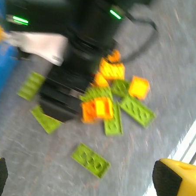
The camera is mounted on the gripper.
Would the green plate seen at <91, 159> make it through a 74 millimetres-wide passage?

Yes.

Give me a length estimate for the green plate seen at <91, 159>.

6.3 centimetres.

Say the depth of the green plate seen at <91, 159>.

30.2 centimetres.

